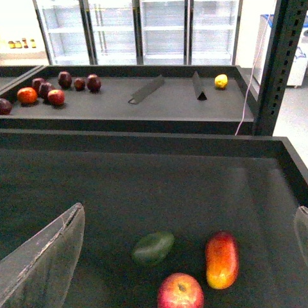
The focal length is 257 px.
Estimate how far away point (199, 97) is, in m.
1.216
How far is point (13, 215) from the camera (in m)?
0.616
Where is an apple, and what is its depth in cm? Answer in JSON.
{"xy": [181, 292], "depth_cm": 41.3}
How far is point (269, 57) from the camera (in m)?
0.710
